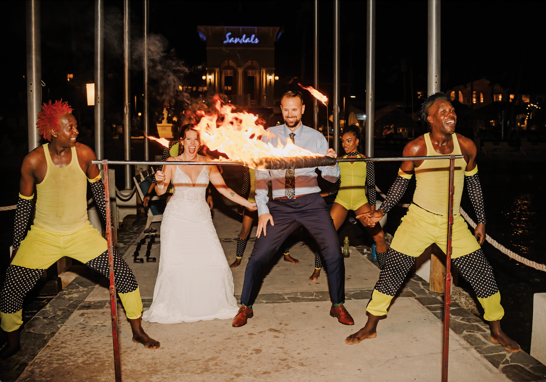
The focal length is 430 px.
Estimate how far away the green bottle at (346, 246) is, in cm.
720.7
